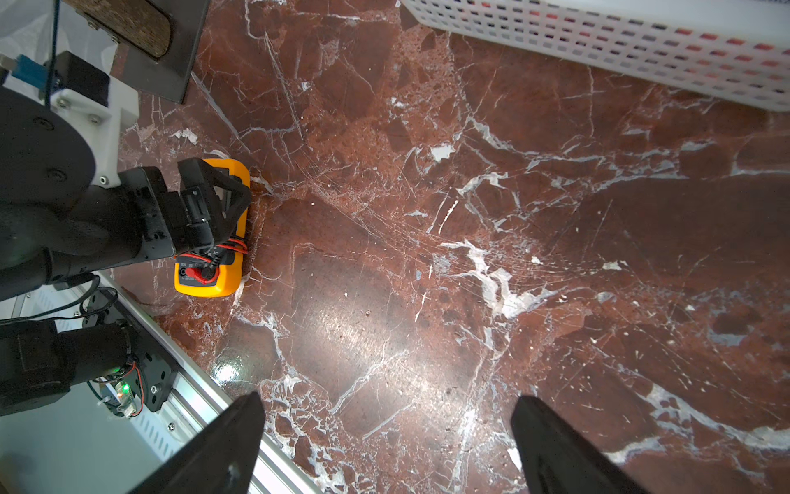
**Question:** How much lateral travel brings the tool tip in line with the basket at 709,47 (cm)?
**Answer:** It comes to 16.4 cm right.

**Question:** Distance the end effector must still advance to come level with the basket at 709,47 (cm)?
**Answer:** 10.9 cm.

